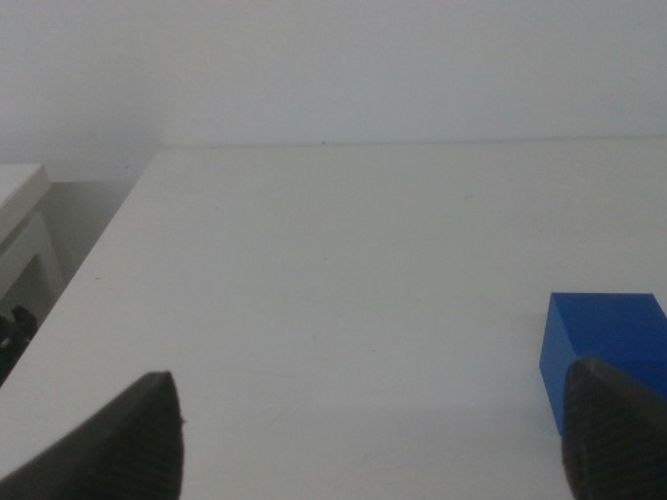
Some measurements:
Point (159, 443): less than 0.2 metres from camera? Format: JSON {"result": true}
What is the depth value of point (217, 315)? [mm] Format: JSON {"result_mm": 411}
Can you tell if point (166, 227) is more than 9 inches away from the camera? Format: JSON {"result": true}
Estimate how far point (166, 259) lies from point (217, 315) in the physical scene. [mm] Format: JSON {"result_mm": 87}
